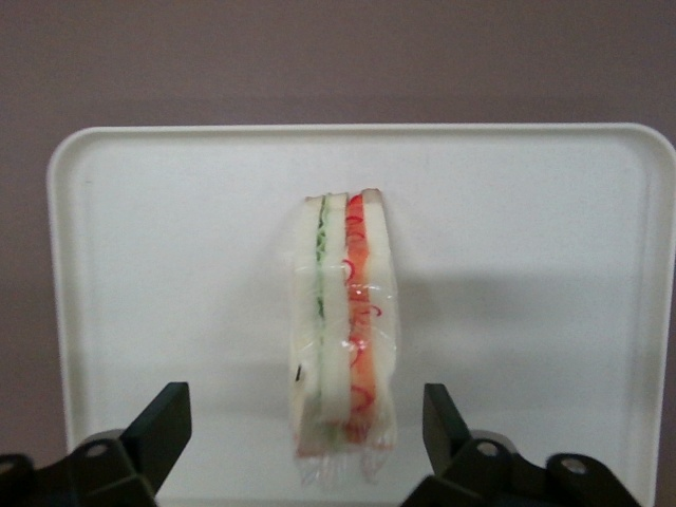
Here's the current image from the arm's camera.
Q: Teleop here, how wide is the sandwich at (343, 327) so I can set the jaws, in millimeters? Tell me briefly.
A: Looks like 49 mm.
Q: Work out how far the tray at (158, 232) is from the camera's viewpoint. I need it in millimeters. Tell me briefly.
A: I'd estimate 261 mm.
Q: I'd like the distance from the camera to the sandwich at (343, 327). I need it in millimeters. Tell me briefly.
A: About 186 mm from the camera.
